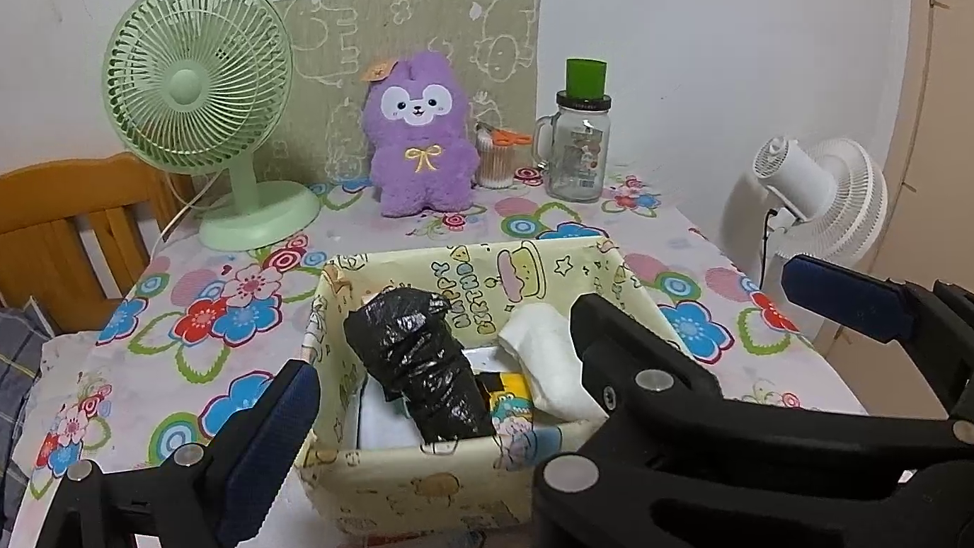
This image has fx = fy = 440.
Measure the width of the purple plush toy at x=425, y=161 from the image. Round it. 0.12 m
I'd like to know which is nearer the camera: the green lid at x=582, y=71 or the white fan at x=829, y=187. the green lid
